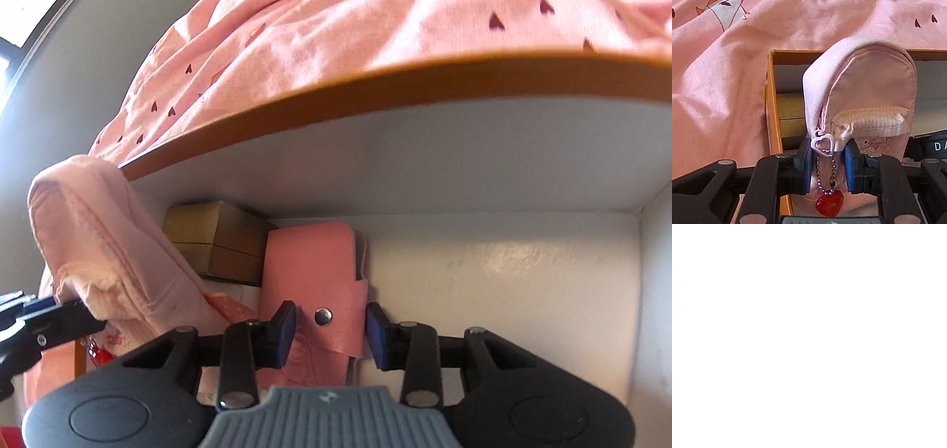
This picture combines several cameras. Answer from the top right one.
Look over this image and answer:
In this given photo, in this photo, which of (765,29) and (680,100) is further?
(765,29)

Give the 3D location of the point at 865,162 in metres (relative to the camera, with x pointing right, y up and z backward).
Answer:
(0.024, -0.022, -0.109)

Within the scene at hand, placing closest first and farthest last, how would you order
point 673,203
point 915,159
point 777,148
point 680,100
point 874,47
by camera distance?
point 673,203
point 874,47
point 777,148
point 680,100
point 915,159

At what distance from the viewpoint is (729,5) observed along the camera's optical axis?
0.326 m

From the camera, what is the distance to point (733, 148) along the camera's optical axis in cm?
25.4

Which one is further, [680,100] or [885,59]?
[680,100]

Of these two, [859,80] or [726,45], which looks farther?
[726,45]

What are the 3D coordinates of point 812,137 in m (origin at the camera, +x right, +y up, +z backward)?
(0.002, -0.014, -0.139)

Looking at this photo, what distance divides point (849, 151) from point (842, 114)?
0.025 m

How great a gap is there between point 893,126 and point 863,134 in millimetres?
19

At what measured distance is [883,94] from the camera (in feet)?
0.489

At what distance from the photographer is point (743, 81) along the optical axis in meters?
0.275

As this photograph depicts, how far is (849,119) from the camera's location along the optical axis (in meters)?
0.141

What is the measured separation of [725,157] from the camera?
9.73 inches

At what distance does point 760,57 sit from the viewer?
0.296 m

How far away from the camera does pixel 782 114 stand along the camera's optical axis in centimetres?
23.0

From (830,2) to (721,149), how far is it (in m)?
0.229

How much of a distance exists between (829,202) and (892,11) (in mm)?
295

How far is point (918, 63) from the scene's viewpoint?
23.4 centimetres

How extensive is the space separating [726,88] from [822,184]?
16.0 centimetres

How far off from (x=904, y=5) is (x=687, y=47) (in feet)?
1.003

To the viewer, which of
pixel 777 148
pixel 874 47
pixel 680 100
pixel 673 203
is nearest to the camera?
pixel 673 203

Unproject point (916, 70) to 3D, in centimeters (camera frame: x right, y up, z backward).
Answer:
(10.8, 4.1, -24.7)
